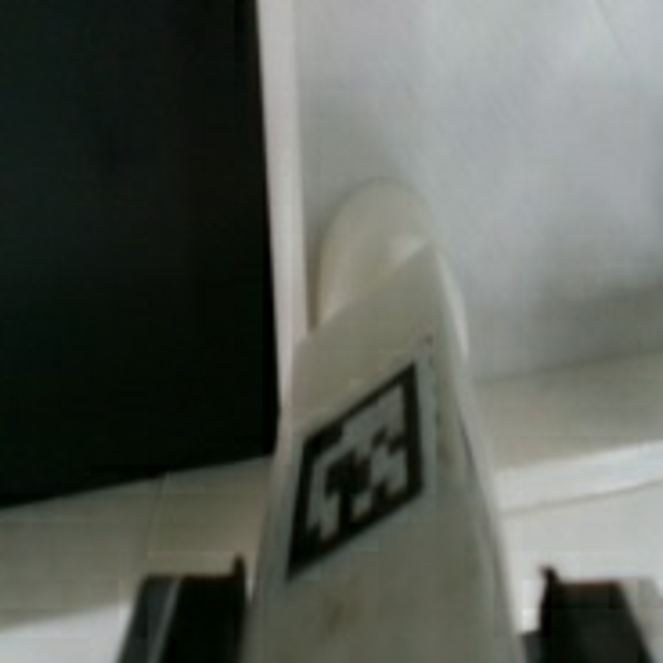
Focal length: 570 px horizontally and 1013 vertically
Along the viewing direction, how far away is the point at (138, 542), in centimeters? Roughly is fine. 14 cm, roughly.
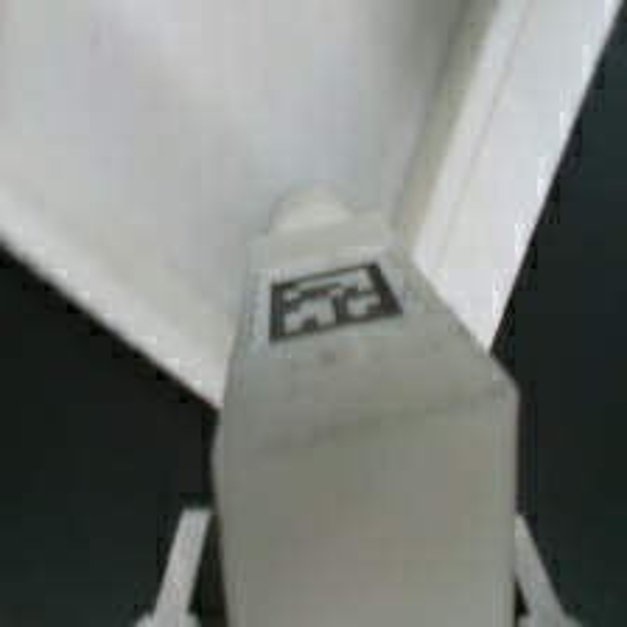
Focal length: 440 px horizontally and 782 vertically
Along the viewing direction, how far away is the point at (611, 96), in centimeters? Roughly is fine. 14 cm, roughly.
